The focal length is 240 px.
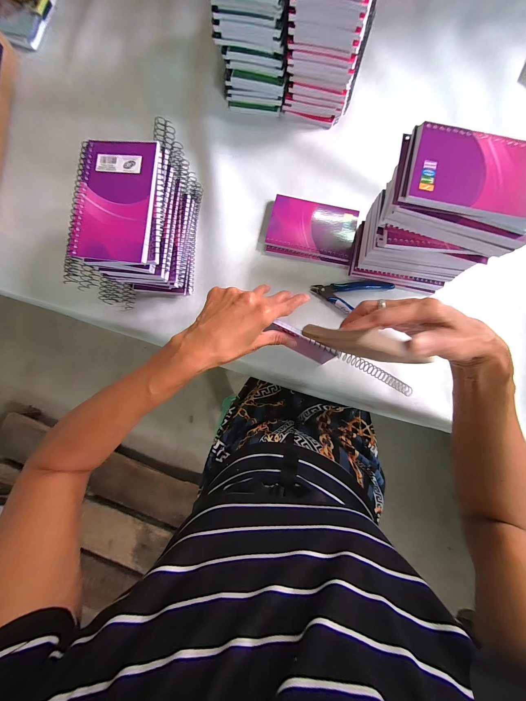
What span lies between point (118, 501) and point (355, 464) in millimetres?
1189

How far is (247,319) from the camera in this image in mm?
240

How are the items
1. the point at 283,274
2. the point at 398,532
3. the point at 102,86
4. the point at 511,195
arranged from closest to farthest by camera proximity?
the point at 511,195
the point at 283,274
the point at 102,86
the point at 398,532

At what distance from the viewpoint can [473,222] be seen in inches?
9.35

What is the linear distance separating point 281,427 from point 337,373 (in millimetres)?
159

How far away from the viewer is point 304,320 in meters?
0.353

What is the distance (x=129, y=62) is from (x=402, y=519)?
188.0 centimetres

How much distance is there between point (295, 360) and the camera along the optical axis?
1.184 feet

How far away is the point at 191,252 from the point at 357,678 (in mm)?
431

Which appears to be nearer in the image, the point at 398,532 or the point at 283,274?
the point at 283,274

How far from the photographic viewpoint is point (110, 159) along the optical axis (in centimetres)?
26.0

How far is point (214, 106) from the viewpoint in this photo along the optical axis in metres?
0.400

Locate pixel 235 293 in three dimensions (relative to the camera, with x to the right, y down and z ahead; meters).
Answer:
(-0.029, -0.060, 0.251)

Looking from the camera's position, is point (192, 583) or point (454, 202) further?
point (454, 202)

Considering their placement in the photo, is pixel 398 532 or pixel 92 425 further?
pixel 398 532

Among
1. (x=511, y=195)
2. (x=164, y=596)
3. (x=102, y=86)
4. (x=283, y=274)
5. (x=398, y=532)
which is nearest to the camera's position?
(x=164, y=596)

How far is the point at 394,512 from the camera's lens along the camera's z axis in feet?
4.279

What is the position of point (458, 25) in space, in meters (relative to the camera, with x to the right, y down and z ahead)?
(0.329, -0.548, 0.402)

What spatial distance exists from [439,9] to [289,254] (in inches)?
19.61

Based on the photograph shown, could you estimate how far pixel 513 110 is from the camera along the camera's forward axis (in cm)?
37.8

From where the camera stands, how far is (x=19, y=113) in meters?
0.399

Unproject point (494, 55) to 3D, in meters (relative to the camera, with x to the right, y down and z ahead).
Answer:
(0.381, -0.486, 0.393)

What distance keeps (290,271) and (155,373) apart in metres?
0.251
